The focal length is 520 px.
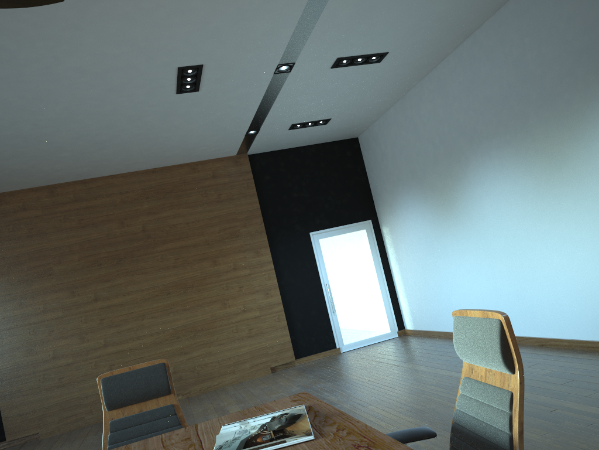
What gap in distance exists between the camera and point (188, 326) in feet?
27.2

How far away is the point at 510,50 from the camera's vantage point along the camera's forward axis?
554cm

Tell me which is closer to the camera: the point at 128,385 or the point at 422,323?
the point at 128,385

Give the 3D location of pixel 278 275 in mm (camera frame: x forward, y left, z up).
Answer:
(8887, 366, -447)

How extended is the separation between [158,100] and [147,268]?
10.6 feet

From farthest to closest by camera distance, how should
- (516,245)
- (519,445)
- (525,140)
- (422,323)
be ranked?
1. (422,323)
2. (516,245)
3. (525,140)
4. (519,445)

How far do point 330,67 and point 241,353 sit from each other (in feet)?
15.4

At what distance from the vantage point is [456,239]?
7236 millimetres

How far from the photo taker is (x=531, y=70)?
5.32 meters

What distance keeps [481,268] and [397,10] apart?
345cm

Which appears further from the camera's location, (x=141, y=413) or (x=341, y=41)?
(x=341, y=41)

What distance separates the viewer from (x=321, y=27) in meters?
5.03

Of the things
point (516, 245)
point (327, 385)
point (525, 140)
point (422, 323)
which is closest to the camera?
point (525, 140)

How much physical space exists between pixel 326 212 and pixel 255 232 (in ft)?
4.48

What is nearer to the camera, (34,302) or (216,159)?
(34,302)

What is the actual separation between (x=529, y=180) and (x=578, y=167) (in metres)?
0.67

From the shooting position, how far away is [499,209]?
20.5 ft

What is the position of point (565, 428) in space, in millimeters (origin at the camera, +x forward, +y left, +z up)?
(3495, -1793, -1206)

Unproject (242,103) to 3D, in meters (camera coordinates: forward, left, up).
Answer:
(6.53, 0.72, 1.83)

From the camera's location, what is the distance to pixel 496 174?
6.16 metres

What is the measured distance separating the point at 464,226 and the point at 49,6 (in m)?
5.38

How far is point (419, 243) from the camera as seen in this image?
8.25 meters

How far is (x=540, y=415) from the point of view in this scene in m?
3.84
